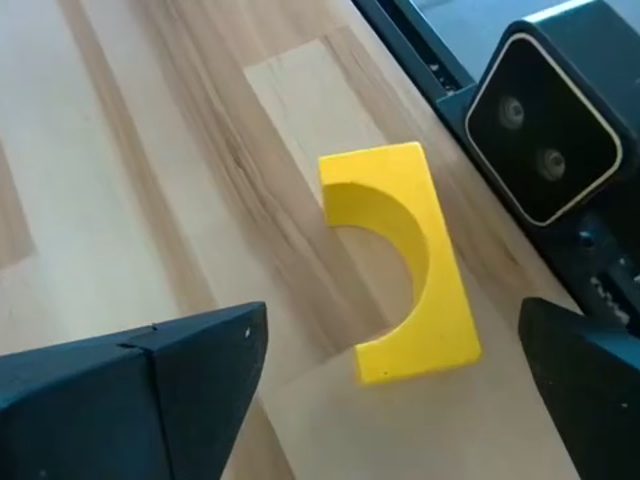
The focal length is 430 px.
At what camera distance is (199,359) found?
0.075 metres

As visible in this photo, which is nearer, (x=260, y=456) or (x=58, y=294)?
(x=260, y=456)

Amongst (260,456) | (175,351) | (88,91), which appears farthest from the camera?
(88,91)

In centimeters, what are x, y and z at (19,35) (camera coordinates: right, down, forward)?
(-11.9, -8.1, 18.1)

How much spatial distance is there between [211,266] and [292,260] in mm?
26

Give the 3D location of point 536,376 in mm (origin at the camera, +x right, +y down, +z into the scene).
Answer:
(50, 31, 94)

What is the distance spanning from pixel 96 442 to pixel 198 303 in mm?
88

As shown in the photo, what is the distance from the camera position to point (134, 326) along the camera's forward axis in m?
0.135

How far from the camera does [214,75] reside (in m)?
0.169

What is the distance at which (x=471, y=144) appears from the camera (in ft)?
0.482

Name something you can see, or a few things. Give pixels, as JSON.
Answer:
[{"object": "yellow block", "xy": [411, 258]}]

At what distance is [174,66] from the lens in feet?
0.563

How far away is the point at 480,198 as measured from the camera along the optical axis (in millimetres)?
144

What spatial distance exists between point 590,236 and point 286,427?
11.0 centimetres

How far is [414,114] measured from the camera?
15.8 centimetres

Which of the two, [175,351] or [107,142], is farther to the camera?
[107,142]

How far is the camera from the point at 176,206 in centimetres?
14.9

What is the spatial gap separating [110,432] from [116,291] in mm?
96
